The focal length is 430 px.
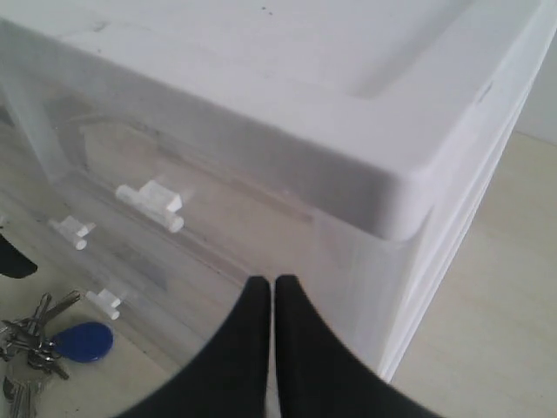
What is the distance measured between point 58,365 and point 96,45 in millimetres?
249

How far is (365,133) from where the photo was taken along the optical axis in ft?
0.281

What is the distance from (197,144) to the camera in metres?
0.110

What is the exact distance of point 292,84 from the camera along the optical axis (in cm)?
10.1

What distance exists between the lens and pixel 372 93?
10.1cm

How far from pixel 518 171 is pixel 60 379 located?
43.5 centimetres

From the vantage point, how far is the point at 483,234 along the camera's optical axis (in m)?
0.372

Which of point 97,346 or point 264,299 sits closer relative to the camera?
point 264,299

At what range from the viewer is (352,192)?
0.278 feet

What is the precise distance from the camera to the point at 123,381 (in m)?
0.280

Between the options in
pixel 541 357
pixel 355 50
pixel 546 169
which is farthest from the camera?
pixel 546 169

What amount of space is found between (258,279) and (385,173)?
0.167ft

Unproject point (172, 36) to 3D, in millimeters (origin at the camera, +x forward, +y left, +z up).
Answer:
(129, 31, 47)

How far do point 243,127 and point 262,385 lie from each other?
0.172 ft

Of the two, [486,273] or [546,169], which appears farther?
[546,169]

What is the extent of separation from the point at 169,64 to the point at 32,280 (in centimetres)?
29.5

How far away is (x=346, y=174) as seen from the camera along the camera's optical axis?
8.3cm

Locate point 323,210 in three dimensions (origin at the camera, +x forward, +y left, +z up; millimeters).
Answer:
(93, -10, -4)

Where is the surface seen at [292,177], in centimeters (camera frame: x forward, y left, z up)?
(9.3, -0.3, 0.3)

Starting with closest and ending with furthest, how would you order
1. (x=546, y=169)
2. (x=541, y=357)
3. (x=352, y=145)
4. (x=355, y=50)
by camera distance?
(x=352, y=145) → (x=355, y=50) → (x=541, y=357) → (x=546, y=169)

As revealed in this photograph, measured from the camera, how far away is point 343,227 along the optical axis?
4.04 inches

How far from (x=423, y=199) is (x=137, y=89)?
76 mm

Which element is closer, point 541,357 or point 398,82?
point 398,82
